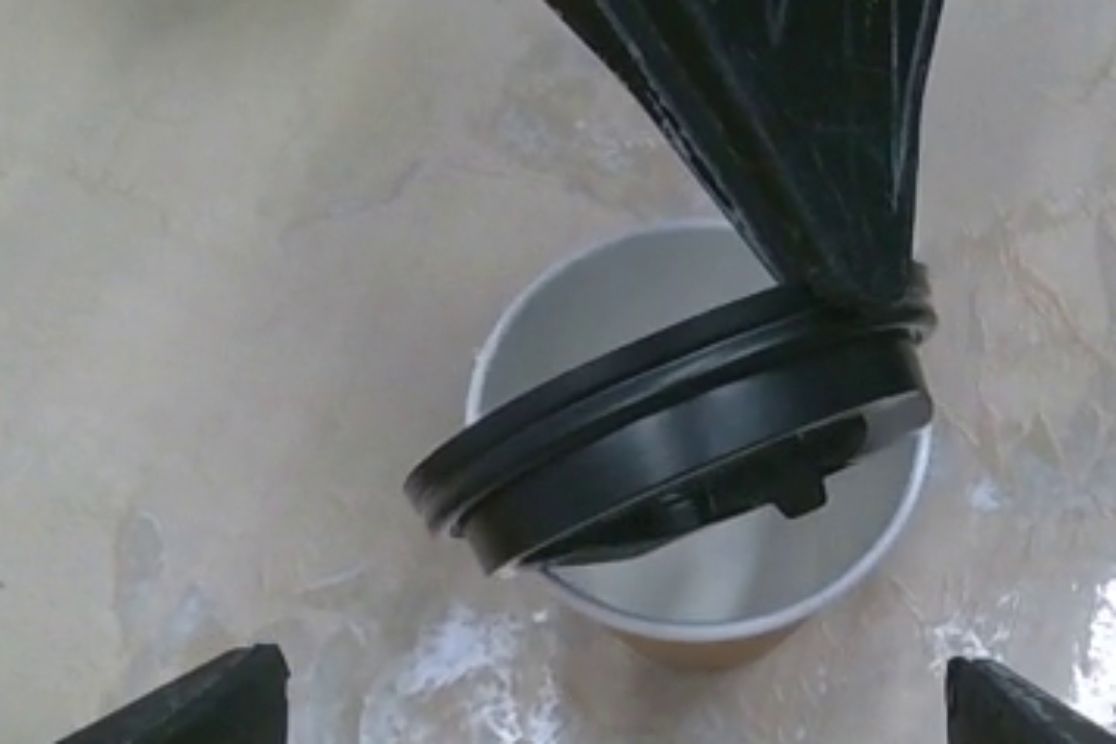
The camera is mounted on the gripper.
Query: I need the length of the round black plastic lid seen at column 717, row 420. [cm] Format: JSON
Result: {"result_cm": 7.4}
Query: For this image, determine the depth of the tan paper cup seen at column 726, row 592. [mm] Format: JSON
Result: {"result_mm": 315}
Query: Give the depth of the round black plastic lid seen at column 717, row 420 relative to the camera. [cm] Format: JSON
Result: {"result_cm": 16.1}
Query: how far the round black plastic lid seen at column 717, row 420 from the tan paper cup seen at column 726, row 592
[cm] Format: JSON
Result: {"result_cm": 15.8}
